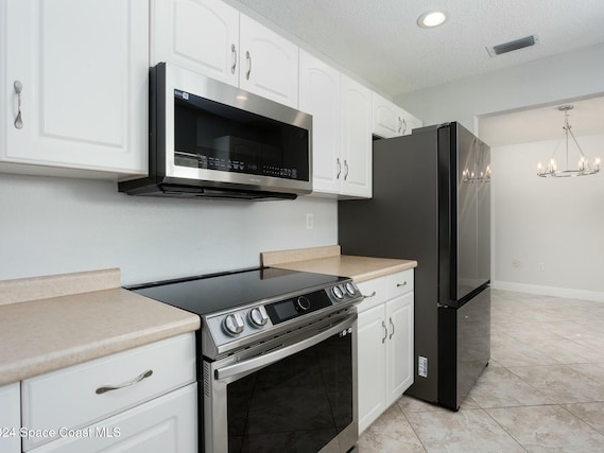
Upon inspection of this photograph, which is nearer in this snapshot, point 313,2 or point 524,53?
point 313,2

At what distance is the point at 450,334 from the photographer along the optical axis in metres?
1.99

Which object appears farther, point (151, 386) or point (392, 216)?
point (392, 216)

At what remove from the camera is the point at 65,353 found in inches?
30.0

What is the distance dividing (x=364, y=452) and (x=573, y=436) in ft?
3.81

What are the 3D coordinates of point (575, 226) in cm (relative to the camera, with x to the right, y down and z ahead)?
(406, 0, 479)

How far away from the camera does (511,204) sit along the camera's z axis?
536 centimetres

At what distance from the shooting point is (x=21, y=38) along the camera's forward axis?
96 centimetres

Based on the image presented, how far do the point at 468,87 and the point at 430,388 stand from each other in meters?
2.50

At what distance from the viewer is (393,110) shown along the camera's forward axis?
259 cm

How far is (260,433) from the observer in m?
1.14

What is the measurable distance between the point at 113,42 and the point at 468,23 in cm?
208

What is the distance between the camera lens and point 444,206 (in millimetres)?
1997

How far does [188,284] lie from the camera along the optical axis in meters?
1.51

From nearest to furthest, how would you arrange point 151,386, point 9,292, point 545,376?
1. point 151,386
2. point 9,292
3. point 545,376

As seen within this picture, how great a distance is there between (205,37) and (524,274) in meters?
5.76

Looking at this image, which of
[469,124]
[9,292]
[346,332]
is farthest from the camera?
[469,124]

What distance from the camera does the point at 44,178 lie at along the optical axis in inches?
49.9

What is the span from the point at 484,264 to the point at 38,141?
104 inches

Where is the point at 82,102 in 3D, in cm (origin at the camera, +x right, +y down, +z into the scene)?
(-68, -39, 108)

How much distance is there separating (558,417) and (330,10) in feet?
9.18

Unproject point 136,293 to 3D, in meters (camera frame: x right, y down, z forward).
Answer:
(-0.64, 0.26, 1.33)

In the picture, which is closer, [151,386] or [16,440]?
[16,440]
